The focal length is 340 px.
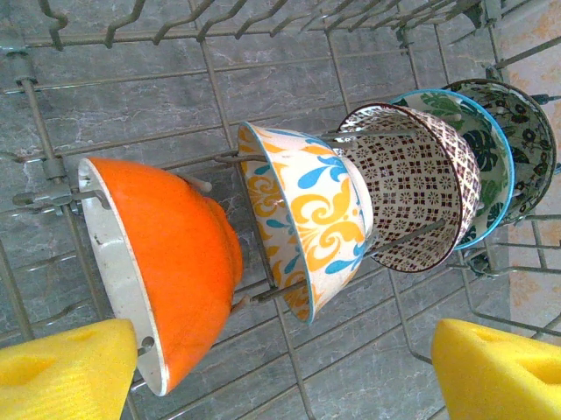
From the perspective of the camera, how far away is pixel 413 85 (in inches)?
14.72

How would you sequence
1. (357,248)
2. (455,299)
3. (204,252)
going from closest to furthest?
(204,252) < (357,248) < (455,299)

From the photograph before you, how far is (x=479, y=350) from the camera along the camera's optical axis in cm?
7.3

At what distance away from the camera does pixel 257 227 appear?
0.869 feet

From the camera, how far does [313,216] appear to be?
15.3 cm

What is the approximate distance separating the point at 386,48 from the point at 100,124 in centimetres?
28.8

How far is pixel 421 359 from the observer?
13.32 inches

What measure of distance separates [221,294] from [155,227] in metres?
0.043

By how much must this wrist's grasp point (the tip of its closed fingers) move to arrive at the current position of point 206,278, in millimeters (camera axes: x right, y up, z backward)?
(-33, 5, -50)

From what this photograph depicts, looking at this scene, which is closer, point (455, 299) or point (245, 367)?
point (245, 367)

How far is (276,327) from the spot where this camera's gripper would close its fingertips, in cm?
20.1

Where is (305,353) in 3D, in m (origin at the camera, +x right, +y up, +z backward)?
(0.018, -0.126, -0.293)

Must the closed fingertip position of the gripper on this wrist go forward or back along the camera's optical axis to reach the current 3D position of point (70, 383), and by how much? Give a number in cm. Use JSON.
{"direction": "back", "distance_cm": 2.7}

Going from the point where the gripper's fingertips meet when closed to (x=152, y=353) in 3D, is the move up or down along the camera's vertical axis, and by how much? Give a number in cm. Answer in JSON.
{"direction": "down", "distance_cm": 3.7}

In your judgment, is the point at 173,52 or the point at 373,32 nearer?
the point at 173,52

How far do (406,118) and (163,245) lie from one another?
17.2 centimetres

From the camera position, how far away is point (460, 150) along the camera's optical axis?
0.191m

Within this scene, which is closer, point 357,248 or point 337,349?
point 357,248

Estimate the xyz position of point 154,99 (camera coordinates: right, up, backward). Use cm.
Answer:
(-9.6, 8.1, -25.4)

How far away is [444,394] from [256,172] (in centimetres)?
18.3

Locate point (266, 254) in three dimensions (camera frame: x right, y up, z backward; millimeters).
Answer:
(-14, -36, -263)

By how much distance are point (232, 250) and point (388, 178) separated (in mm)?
165

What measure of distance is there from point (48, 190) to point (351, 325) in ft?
0.853

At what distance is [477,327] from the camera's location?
8.3cm

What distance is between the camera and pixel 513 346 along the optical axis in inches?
2.88

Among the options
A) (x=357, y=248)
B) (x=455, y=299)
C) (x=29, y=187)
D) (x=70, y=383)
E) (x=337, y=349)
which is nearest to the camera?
(x=70, y=383)

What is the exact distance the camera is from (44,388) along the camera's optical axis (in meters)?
0.060
